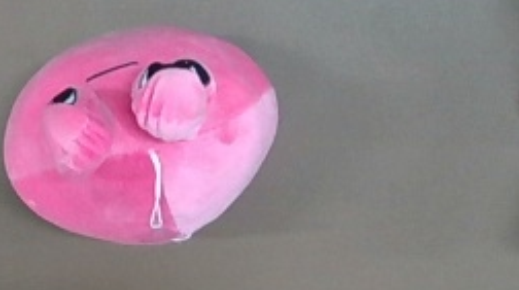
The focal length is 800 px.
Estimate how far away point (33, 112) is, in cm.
50.3
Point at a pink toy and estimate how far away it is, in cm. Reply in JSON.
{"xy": [139, 134], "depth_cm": 47.8}
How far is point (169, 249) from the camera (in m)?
0.65
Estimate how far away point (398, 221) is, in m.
0.64
